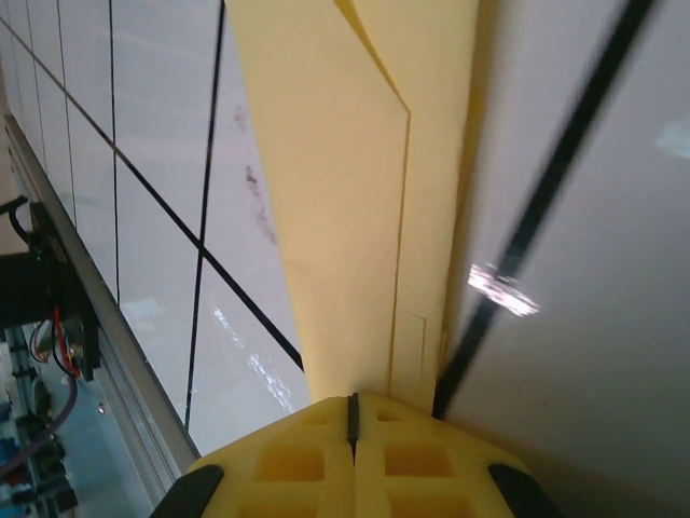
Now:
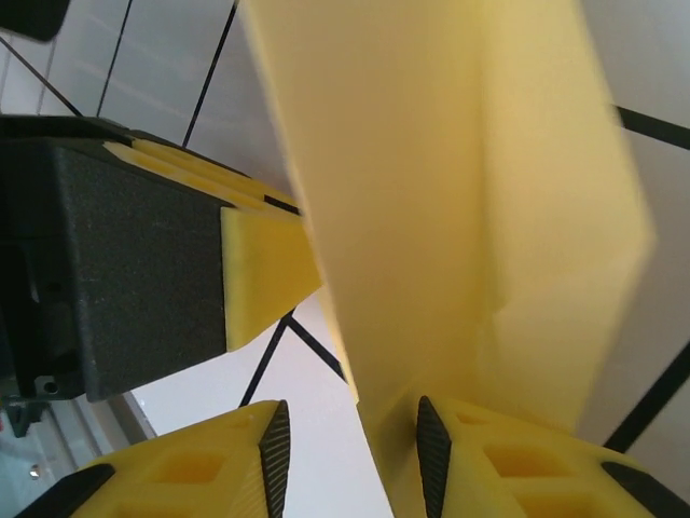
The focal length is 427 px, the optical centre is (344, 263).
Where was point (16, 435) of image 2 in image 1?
[86, 379]
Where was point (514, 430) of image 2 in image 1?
on the gripper
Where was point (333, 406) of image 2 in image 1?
[245, 333]
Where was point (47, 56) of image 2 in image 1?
[28, 27]
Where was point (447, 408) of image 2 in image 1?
on the gripper
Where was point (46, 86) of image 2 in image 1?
[35, 59]
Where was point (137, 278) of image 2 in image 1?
out of view
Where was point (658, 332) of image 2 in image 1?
[491, 200]
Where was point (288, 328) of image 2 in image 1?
[204, 259]
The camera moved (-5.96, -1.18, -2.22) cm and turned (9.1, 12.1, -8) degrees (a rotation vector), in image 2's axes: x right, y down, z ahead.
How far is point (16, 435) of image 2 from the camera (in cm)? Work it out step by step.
In image 1: (86, 379)
Lens distortion: small
Corrected for the turn = (86, 379) rotated by (-9.1, -12.1, 8) degrees = (-103, 431)
Disparity in x = -103 - 16 = -119 px
Pixels from centre = -103 - 344 = -447 px
Depth = (focal length · move right - pixels from centre · move ahead) / disparity = (427 · (-5.96) - (-447) · (-2.22)) / (-119) = (-2544.92 - 992.34) / (-119) = -3537.26 / (-119) = 29.7 cm
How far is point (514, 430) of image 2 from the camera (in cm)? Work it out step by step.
In image 1: it moves with the camera, so can't triangulate
Depth by eye ≈ 7.2 cm
